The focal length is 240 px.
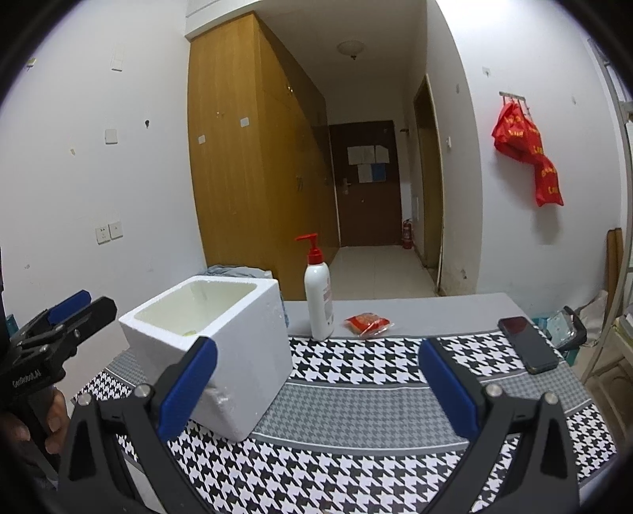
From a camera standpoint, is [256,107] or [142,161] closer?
[142,161]

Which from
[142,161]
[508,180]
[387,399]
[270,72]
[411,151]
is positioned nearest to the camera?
[387,399]

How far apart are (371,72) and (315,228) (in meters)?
2.27

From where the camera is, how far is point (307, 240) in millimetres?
2283

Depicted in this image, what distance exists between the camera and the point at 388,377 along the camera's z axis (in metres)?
0.33

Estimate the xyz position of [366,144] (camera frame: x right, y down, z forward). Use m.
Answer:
(0.760, -1.939, 3.369)

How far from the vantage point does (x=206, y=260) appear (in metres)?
1.71

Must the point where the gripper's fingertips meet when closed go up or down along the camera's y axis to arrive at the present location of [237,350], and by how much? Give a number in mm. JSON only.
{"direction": "down", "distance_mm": 53}

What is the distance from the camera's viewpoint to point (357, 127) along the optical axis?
10.844ft

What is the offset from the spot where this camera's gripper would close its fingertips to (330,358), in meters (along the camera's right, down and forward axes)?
(0.022, 0.117, 0.269)

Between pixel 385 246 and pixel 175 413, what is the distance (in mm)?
3923

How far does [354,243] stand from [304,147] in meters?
2.09

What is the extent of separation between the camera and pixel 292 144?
6.149 feet

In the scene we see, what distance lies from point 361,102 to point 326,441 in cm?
411.5

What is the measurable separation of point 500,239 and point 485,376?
3.787 feet

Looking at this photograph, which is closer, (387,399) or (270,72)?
(387,399)

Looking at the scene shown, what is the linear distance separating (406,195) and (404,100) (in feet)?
4.95

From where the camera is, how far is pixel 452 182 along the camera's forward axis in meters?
1.50

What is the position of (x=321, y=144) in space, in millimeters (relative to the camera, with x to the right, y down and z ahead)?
(50, -1666, 2932)

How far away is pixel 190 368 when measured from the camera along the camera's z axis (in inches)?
3.17

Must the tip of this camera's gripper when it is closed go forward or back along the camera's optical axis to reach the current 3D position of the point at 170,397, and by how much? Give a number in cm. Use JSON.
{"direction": "back", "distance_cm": 6.6}

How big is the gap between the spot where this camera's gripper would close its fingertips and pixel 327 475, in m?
0.20

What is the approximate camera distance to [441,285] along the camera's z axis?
6.623ft

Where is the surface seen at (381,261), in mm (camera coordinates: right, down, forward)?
(856, -105, 3138)

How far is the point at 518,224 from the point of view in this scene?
3.318 ft

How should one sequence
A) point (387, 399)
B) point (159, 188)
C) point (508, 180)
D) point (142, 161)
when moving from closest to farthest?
point (387, 399) → point (508, 180) → point (142, 161) → point (159, 188)

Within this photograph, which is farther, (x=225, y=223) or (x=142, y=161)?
(x=225, y=223)
